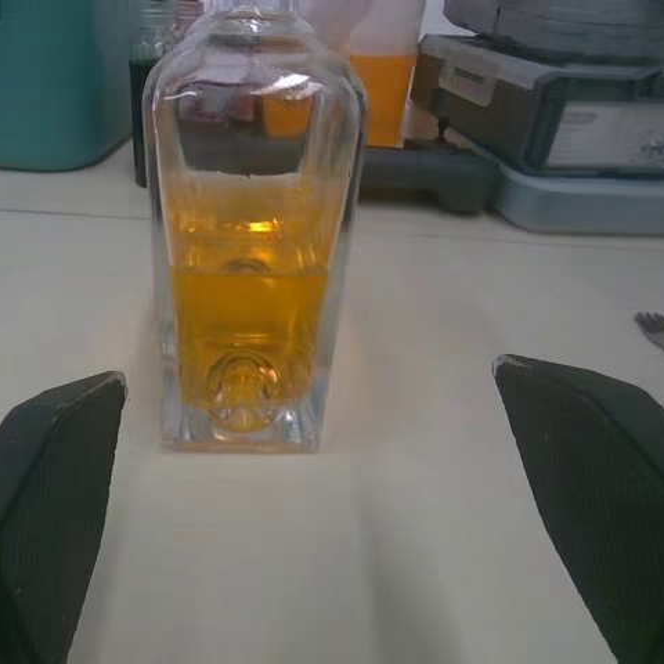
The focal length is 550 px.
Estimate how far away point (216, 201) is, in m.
0.147
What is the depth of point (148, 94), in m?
0.138
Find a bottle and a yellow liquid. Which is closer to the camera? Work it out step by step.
Bottle: pixel (256, 111), depth: about 13.5 cm
Yellow liquid: pixel (386, 75), depth: about 45.7 cm
Comparison: 13.5 < 45.7
Answer: bottle
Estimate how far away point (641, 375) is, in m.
0.226
